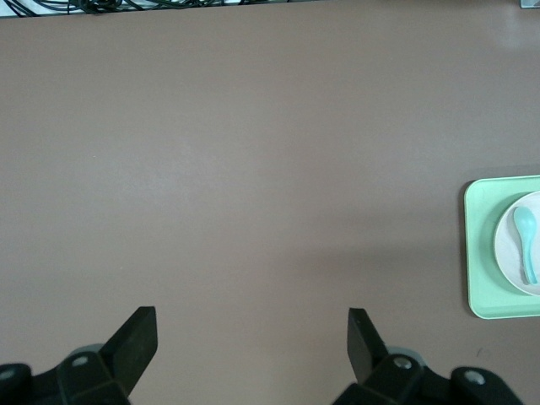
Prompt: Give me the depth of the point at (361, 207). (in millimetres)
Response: 616 mm

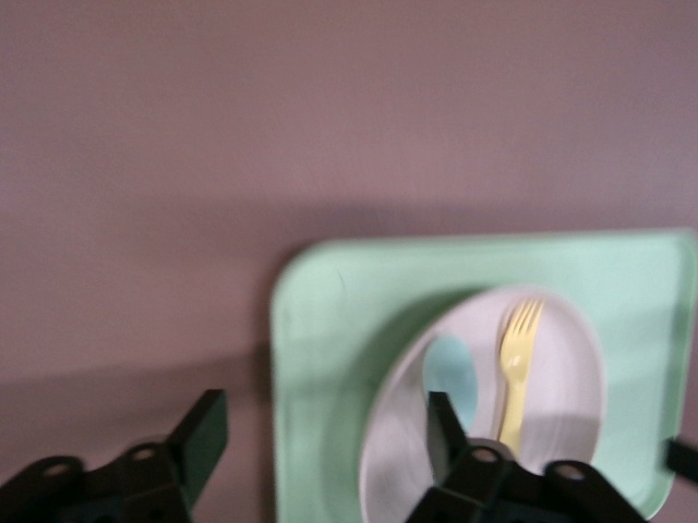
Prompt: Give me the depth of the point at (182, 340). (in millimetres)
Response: 198 mm

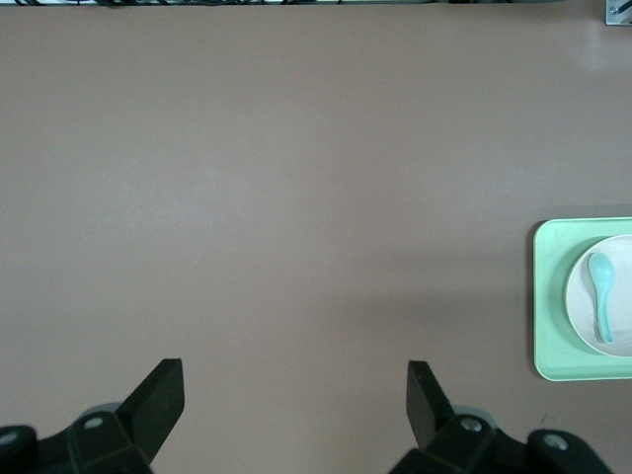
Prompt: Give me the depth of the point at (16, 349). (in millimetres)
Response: 607 mm

